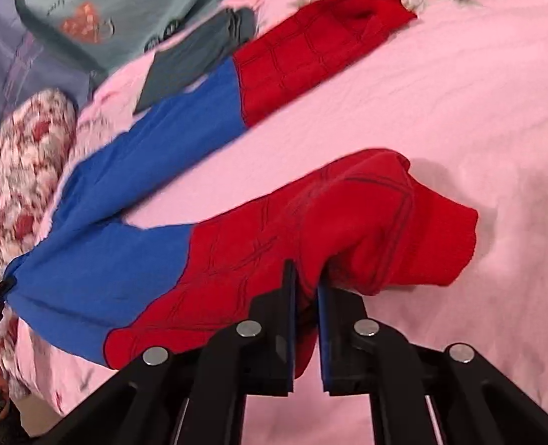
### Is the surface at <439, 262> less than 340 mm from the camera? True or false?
True.

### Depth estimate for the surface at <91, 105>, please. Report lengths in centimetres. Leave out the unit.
71.8

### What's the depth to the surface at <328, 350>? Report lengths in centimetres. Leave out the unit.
7.6

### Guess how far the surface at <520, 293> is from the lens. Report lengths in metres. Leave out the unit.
0.129

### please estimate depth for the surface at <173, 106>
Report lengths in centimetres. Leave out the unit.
40.1

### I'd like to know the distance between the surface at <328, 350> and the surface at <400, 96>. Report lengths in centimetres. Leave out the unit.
23.6

